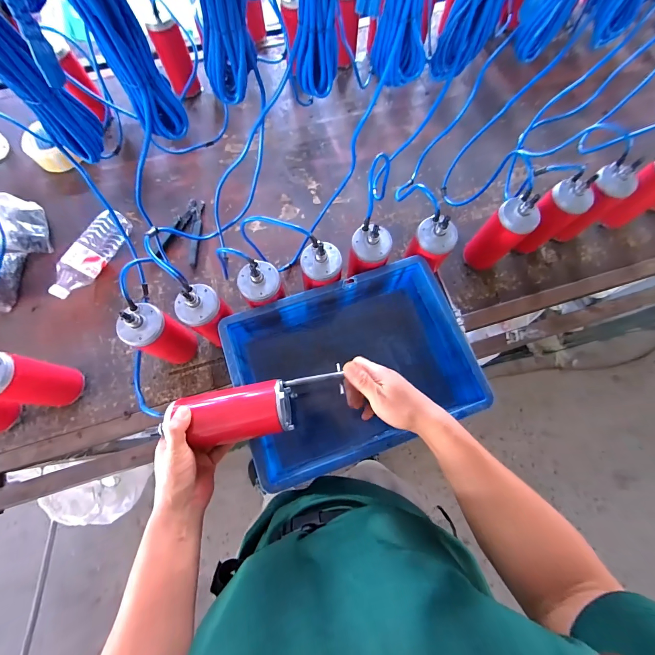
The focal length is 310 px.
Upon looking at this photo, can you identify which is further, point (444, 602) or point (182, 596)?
point (182, 596)

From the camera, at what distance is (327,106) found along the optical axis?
2.847 feet

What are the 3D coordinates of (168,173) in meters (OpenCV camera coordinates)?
(-0.412, -0.398, 0.798)

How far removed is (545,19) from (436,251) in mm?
357

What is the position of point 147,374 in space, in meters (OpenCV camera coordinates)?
(-0.381, 0.100, 0.654)

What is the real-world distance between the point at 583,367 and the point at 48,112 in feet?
6.36

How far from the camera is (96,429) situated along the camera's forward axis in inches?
24.49

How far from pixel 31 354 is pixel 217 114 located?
2.484 feet

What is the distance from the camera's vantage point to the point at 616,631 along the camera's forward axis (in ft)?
0.81

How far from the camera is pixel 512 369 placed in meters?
1.40

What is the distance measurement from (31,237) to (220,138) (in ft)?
1.66

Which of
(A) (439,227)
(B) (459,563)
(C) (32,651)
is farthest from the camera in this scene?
(C) (32,651)

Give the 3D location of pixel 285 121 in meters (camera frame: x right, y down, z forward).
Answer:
(-0.118, -0.576, 0.862)

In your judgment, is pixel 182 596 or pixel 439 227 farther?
pixel 439 227

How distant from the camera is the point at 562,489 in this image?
1.31 metres

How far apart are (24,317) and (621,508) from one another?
207.9 centimetres

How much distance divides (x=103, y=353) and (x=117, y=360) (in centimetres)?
3.4

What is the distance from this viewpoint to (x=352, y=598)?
24.4cm

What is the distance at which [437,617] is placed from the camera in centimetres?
22.6

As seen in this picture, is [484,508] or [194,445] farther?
[194,445]

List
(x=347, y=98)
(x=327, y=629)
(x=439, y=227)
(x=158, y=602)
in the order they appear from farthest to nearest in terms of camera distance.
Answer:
1. (x=347, y=98)
2. (x=439, y=227)
3. (x=158, y=602)
4. (x=327, y=629)

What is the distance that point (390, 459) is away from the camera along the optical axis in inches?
52.06

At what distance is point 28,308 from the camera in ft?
2.29
